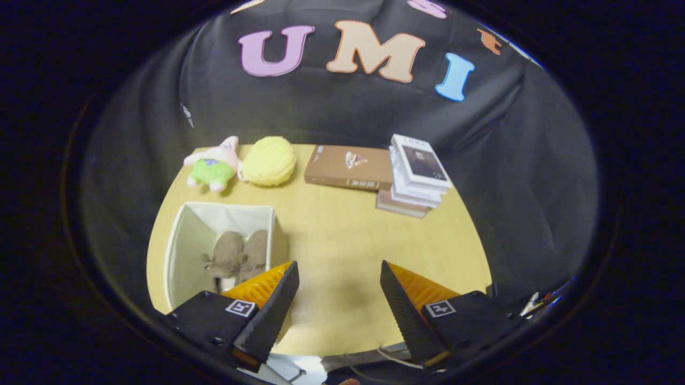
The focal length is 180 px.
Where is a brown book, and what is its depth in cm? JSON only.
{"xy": [343, 166], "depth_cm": 53.6}
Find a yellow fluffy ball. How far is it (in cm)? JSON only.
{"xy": [269, 159], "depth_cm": 44.5}
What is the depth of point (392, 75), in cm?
53.7
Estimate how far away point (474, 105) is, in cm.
58.0
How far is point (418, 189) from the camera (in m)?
0.498
